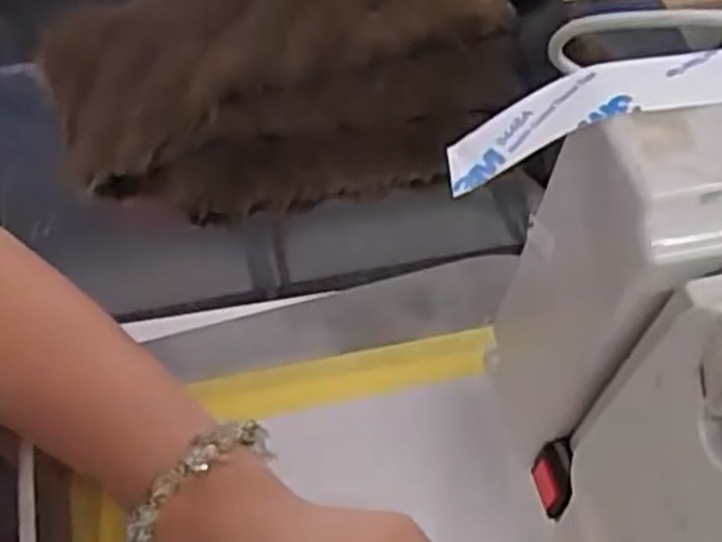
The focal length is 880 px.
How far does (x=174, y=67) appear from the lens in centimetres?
45.3

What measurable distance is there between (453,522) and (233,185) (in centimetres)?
20.7

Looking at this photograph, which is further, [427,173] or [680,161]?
[427,173]

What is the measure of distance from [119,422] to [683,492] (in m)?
0.229

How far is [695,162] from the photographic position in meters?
0.182

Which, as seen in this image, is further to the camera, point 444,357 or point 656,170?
point 444,357

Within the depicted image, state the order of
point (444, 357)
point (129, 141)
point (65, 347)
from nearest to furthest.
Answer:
point (65, 347) < point (444, 357) < point (129, 141)

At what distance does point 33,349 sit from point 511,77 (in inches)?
11.87

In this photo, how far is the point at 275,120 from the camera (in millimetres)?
477

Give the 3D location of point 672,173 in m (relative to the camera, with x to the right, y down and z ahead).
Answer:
(0.063, -0.020, 0.181)

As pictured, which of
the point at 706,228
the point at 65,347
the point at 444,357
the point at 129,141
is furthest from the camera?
the point at 129,141

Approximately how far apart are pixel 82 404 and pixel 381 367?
0.146m

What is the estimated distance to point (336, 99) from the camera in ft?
1.577

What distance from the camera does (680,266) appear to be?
0.182 m

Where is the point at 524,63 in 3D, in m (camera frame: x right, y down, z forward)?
(0.092, -0.117, 0.501)

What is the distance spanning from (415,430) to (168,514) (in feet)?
0.383

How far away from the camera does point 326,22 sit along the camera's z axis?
501mm

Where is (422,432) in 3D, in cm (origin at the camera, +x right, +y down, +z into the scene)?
(2.7, 7.1, 38.5)

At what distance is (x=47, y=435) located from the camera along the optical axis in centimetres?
35.1

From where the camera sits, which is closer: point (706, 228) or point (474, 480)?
point (706, 228)

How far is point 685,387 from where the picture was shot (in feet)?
0.549

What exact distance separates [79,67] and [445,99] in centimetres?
20.2

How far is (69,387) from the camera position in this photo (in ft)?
1.131
